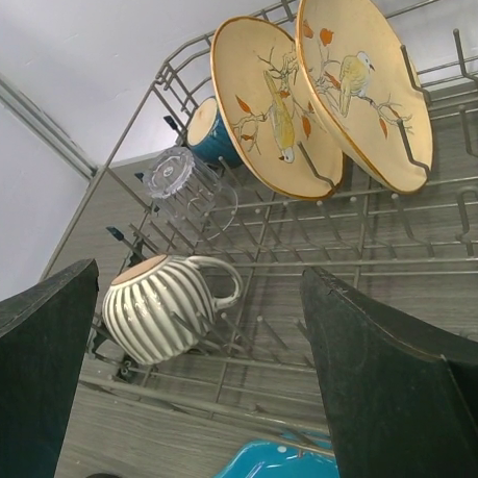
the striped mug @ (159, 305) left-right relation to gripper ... left
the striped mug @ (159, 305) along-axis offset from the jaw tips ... 87 mm
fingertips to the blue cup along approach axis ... 299 mm
